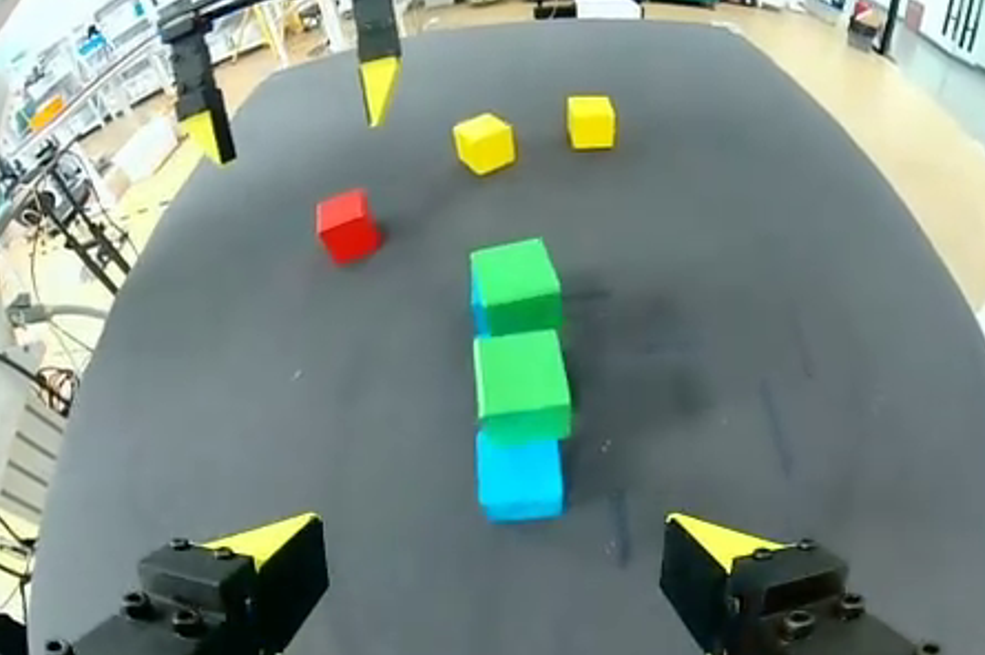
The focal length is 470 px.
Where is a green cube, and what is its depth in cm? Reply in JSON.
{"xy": [523, 386], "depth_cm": 15.3}
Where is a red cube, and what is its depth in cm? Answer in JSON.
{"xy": [346, 224], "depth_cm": 25.9}
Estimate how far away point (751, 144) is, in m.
0.315
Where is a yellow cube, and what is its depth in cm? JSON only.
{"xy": [483, 140], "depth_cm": 29.3}
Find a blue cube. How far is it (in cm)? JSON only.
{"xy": [519, 479], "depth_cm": 16.6}
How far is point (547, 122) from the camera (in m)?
0.345
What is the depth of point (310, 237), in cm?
29.6
